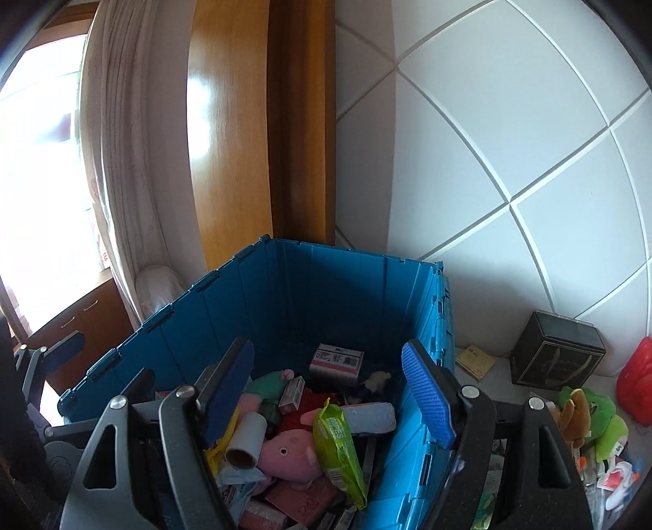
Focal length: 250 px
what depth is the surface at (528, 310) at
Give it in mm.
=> About 530 millimetres from the camera.
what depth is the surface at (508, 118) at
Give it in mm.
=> About 364 millimetres from the camera.
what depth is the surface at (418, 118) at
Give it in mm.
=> About 466 millimetres from the camera.
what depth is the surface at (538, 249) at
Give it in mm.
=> About 459 millimetres from the camera.
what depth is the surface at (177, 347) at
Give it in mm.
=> About 343 millimetres from the camera.
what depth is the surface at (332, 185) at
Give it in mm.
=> About 565 millimetres from the camera.
